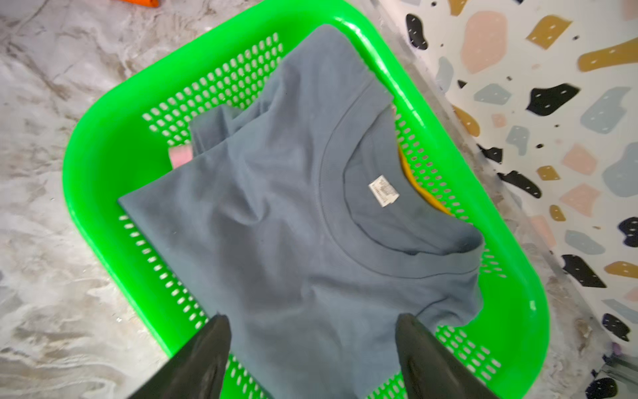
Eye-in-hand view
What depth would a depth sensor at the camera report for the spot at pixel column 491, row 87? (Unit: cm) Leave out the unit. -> 27.6
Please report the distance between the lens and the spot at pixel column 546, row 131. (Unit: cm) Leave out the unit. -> 25.9
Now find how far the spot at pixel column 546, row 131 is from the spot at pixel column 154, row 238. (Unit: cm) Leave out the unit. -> 41.3
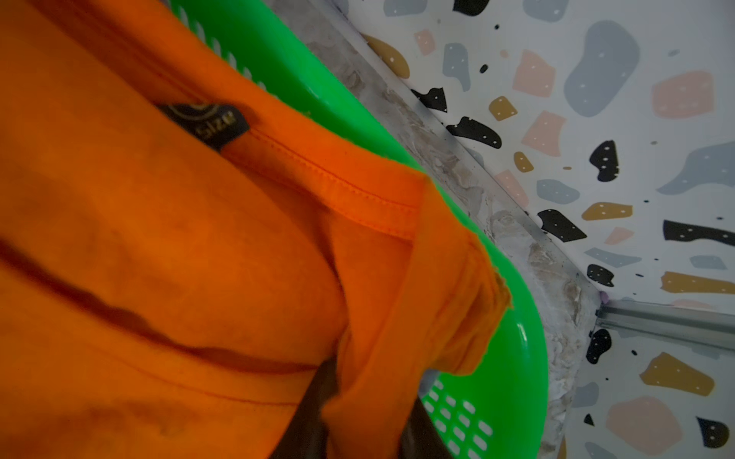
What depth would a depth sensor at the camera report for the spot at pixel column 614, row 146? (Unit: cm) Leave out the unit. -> 20.3
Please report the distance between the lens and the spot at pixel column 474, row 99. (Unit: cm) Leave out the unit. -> 23.4
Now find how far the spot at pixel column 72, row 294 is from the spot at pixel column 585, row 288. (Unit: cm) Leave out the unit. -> 45.2
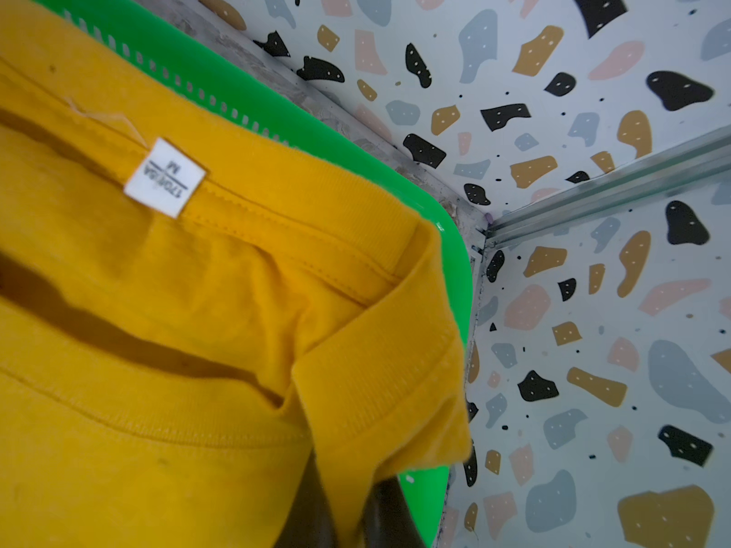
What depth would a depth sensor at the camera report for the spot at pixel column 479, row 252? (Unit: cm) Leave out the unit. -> 43.7
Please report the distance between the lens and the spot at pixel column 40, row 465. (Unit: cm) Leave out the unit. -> 8.1
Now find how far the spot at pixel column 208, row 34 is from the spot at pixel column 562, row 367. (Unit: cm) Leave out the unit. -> 47.6
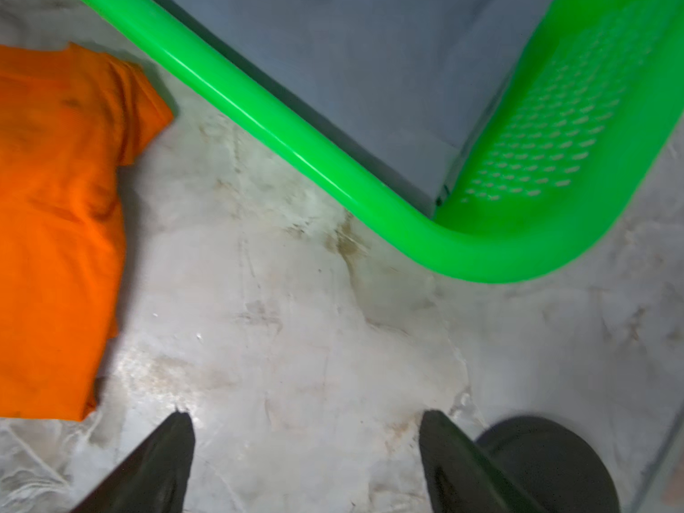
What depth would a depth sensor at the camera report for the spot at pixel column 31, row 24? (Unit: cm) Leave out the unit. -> 18.9
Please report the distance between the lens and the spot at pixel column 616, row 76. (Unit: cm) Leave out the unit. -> 16.5
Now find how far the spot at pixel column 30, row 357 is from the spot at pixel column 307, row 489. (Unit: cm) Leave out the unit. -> 19.6
